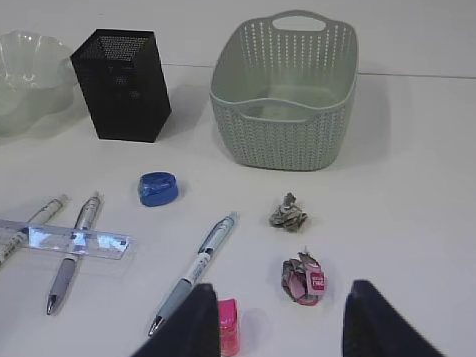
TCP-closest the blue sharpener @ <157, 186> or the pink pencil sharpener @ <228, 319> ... pink pencil sharpener
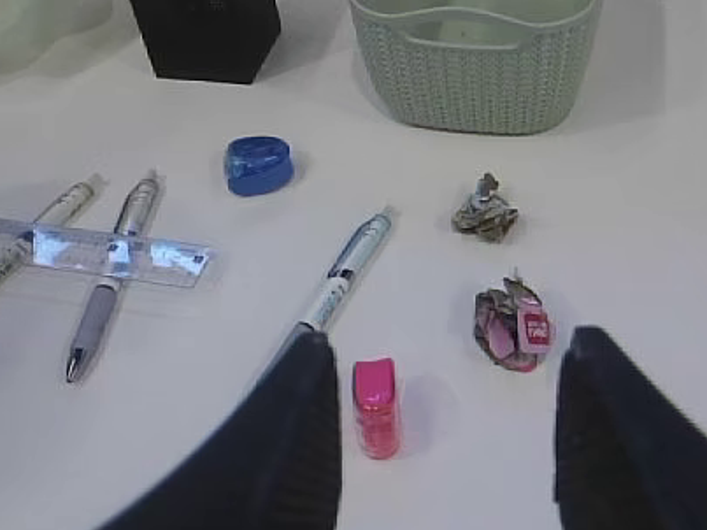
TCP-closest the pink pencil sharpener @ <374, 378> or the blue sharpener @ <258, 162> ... pink pencil sharpener
